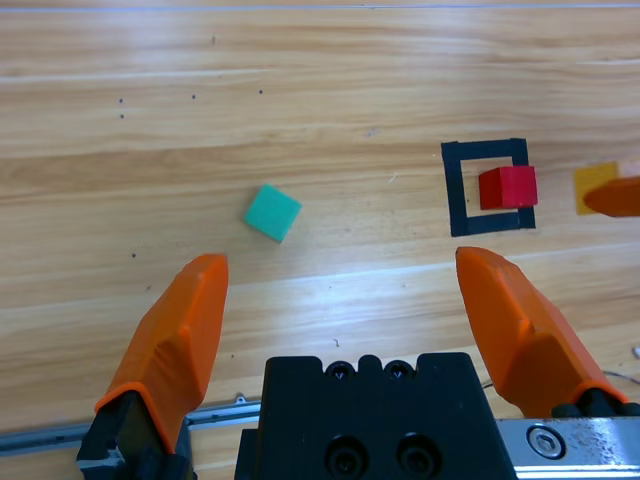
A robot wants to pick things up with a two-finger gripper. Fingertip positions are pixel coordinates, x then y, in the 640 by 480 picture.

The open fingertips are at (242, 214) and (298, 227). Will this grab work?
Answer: Yes

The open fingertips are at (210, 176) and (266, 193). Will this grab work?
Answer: No

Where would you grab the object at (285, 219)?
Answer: [[244, 200], [299, 231]]

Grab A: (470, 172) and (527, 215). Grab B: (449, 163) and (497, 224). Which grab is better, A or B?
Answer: A

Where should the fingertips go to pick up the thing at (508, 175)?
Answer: [[474, 162], [522, 222]]

